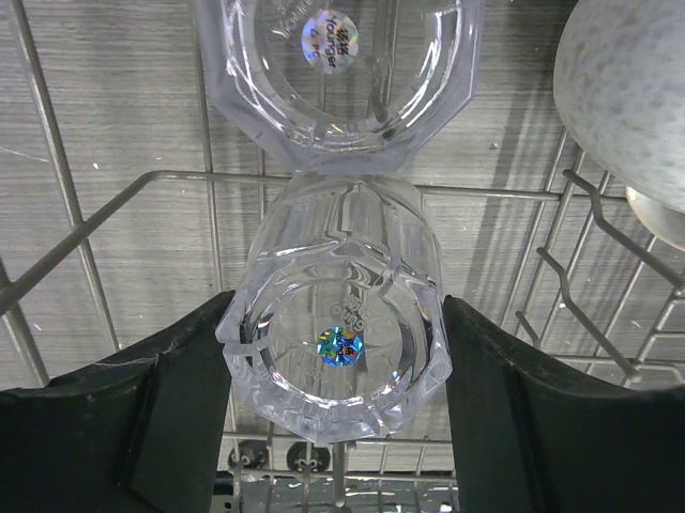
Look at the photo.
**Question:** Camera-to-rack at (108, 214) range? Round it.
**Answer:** About 16 cm

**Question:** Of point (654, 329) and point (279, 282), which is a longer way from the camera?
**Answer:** Point (654, 329)

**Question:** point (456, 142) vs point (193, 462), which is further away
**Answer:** Point (456, 142)

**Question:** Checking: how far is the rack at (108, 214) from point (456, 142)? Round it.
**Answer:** About 18 cm

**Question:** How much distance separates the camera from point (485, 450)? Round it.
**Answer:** About 10 cm

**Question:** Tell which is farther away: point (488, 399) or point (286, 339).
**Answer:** Point (286, 339)

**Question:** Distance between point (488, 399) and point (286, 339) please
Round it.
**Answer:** About 6 cm

